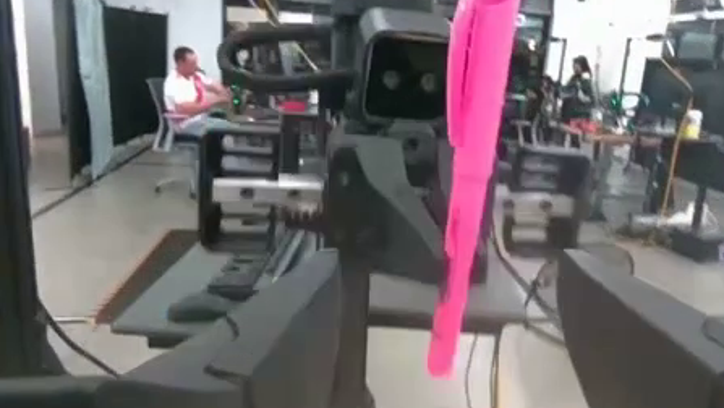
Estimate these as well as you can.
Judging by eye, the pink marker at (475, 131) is 15.2 centimeters from the camera.
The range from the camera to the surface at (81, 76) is 524.1 centimeters.
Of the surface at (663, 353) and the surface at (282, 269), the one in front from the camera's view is the surface at (663, 353).
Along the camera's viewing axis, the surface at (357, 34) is 28.4 centimeters out.
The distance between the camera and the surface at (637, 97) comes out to 529.7 centimeters.
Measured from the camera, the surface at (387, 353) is 256.7 centimeters away.
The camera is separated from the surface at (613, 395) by 8.1 centimeters.
